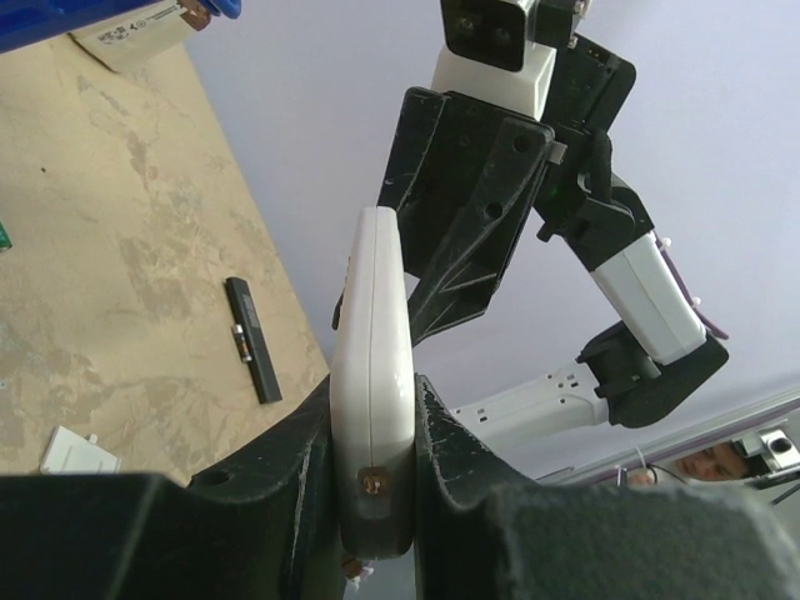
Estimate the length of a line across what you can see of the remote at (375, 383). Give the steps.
Actual size ~ 1.6 cm
Edges: (330, 383), (414, 383)
Size in pixels = 414 - 330 = 84 px
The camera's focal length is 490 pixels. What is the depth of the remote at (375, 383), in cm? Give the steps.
Distance = focal length * actual size / size in pixels = 490 * 1.6 / 84 = 9.3 cm
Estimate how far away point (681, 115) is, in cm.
75.3
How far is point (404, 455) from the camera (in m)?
0.095
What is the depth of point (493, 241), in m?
0.250
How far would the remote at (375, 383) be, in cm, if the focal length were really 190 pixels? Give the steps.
Distance = focal length * actual size / size in pixels = 190 * 1.6 / 84 = 3.6 cm
